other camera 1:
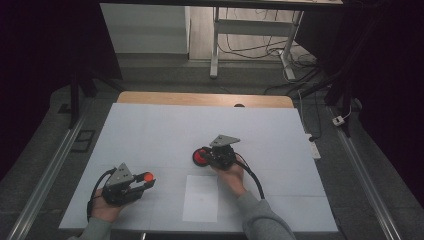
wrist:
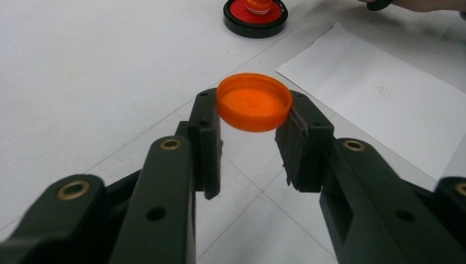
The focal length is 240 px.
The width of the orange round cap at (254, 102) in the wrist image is 0.032 metres.
